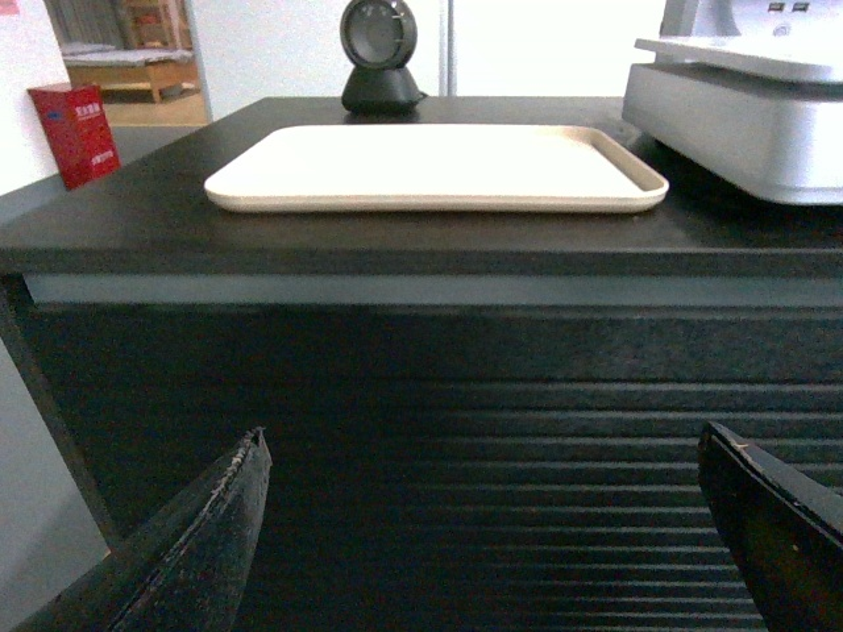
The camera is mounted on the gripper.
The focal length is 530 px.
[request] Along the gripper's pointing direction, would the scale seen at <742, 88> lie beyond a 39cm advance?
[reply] No.
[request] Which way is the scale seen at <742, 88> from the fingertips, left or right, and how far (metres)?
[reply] right: 0.180
